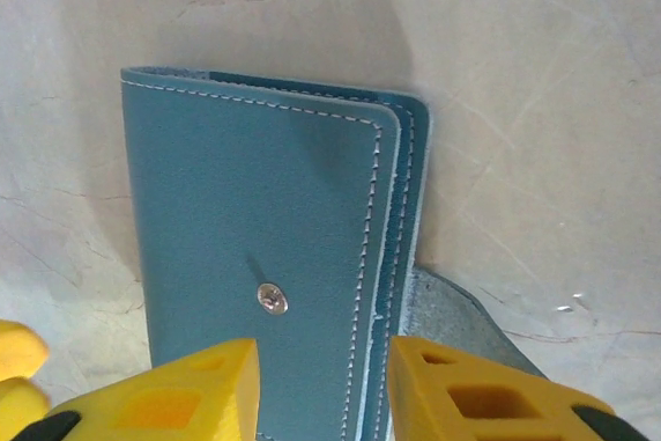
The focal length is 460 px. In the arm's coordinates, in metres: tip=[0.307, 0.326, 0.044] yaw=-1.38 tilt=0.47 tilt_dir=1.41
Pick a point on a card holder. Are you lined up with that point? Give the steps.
Card holder: at (277, 189)
Spot straight below the gripper: (352, 319)
Error right in the image ≈ -0.017 m
Error up in the image ≈ 0.031 m
Image right, in the arm's axes = (cos(yaw), sin(yaw)) = (cos(-1.38), sin(-1.38)) = (0.190, -0.982)
Image up, in the arm's axes = (-sin(yaw), cos(yaw)) = (0.982, 0.190)
Move = error right × image right + error up × image up = -0.017 × (0.190, -0.982) + 0.031 × (0.982, 0.190) = (0.027, 0.023) m
New position = tip + move = (0.307, 0.326) + (0.027, 0.023) = (0.334, 0.349) m
Distance to move = √(0.027² + 0.023²) = 0.035 m
Lined up (within 0.02 m)? 0.035 ≥ 0.02, so no
